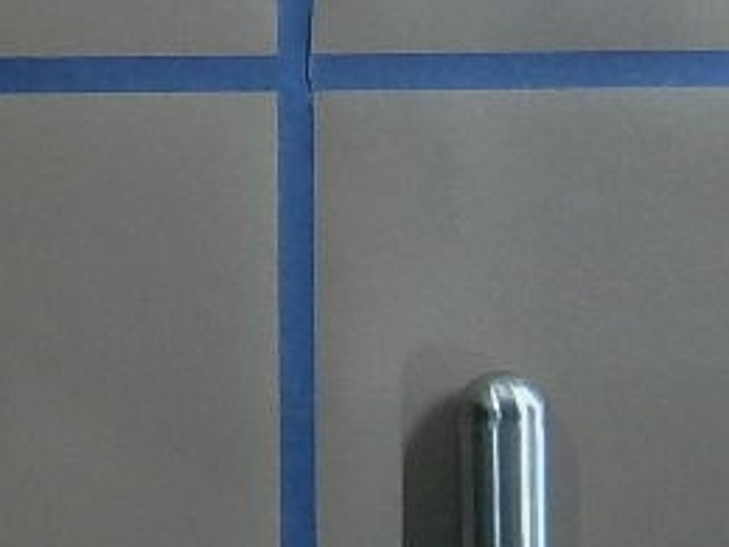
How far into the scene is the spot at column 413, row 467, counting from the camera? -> 361mm
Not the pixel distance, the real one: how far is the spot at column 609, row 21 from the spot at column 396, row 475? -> 135mm
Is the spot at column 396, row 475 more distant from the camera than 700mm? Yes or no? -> No
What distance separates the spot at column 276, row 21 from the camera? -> 353mm
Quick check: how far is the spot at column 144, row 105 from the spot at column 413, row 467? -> 122mm
